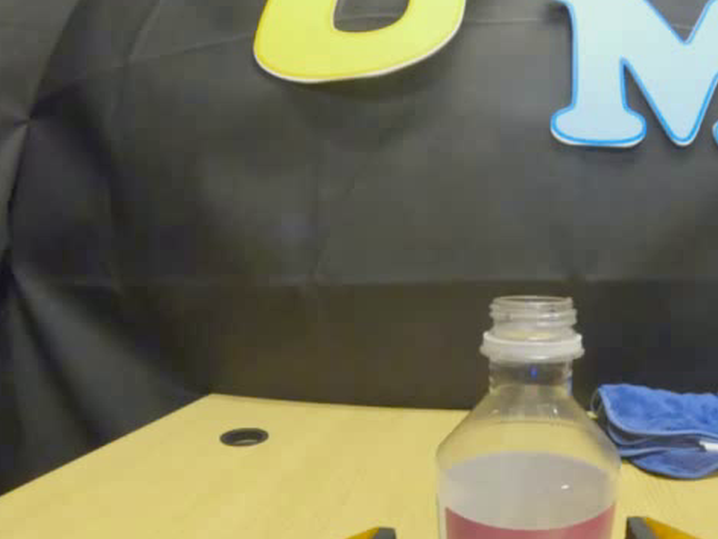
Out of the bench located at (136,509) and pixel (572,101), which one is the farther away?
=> Pixel (572,101) is further away.
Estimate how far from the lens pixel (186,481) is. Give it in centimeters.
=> Roughly 41.3 cm.
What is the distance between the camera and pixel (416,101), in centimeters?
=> I'd say 60.8 cm.
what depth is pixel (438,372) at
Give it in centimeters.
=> Looks like 58.2 cm.
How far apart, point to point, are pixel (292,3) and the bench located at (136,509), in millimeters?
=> About 781 mm, straight-line.
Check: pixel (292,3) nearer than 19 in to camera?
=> no
